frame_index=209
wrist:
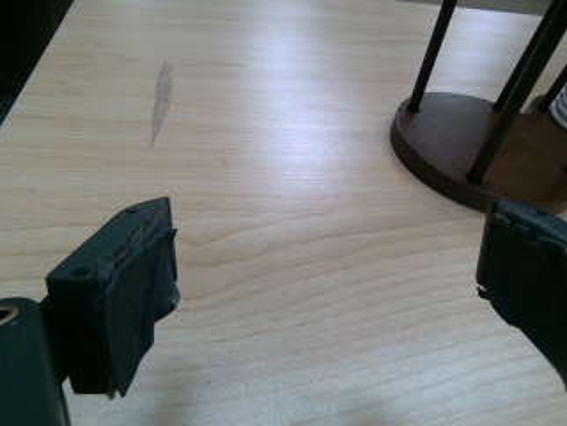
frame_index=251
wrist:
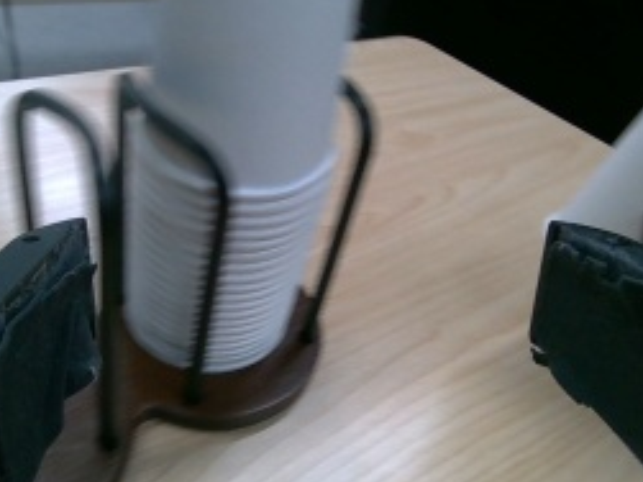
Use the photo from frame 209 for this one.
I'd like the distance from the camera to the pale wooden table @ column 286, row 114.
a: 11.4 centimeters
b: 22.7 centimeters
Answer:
b
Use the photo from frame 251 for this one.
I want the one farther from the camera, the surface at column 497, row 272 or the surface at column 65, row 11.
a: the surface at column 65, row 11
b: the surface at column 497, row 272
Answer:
a
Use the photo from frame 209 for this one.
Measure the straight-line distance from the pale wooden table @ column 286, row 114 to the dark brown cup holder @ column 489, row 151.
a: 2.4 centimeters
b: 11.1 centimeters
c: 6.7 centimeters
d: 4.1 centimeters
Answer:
b
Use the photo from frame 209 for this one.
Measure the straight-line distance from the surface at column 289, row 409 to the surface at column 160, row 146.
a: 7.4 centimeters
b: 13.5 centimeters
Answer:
b
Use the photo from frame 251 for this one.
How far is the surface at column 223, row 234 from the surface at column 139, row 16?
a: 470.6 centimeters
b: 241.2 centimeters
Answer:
b
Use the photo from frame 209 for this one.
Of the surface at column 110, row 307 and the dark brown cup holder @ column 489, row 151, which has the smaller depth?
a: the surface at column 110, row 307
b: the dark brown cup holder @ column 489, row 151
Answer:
a
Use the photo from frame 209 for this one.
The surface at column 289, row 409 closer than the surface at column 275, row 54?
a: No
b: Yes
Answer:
b
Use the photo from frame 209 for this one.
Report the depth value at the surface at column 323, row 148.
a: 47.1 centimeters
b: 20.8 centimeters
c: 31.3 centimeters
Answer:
b
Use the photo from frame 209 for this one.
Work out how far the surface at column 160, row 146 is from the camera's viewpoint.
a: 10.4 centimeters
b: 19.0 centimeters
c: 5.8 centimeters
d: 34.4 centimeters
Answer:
b
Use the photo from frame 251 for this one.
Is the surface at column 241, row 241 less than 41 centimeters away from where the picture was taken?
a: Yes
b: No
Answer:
a
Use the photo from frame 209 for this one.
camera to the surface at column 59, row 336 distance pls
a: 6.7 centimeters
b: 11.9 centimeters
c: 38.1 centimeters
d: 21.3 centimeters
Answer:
a
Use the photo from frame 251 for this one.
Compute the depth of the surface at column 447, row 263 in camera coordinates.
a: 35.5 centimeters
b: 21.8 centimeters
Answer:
a
